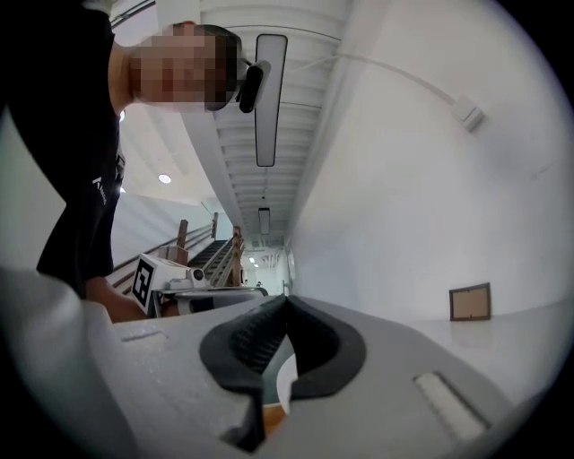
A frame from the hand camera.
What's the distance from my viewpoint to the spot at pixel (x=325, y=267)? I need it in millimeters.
around 1462 millimeters
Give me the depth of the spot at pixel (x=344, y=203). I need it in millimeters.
around 1026 millimeters
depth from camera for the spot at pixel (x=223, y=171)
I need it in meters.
around 1.680 meters
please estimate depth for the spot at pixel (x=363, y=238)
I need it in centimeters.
around 82.9 centimeters
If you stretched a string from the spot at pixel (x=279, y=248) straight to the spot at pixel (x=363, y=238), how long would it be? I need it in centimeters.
around 381.6 centimeters
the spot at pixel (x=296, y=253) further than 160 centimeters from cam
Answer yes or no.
yes
